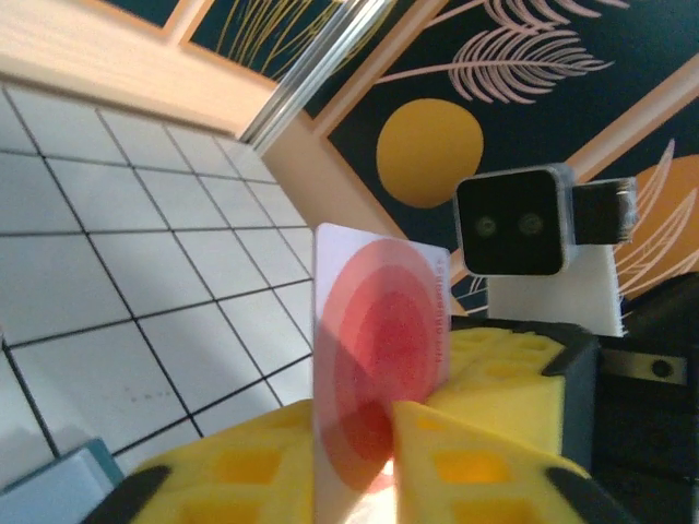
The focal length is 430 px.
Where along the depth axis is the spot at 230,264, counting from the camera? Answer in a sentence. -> Its depth is about 53.1 centimeters.
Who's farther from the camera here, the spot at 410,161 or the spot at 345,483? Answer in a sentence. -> That's the spot at 410,161.
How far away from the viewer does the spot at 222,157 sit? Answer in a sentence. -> The camera is 68.9 centimeters from the spot at 222,157.
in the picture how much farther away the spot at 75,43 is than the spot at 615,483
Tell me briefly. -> Looks like 35.8 centimeters.
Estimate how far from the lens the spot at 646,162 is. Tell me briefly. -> Close to 57.9 centimeters.
